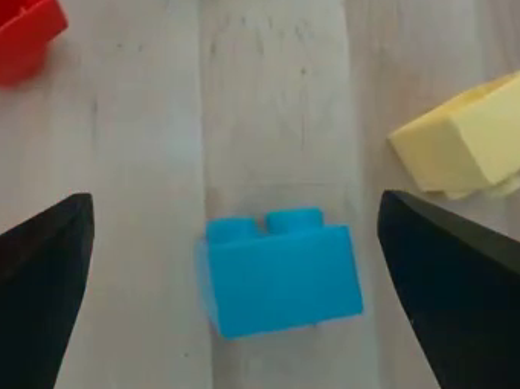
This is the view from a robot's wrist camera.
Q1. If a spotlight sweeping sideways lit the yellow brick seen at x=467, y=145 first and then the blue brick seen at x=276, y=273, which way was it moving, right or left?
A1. Left

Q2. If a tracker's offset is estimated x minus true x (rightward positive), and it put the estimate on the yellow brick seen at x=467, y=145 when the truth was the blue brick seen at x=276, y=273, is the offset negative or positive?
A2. Positive

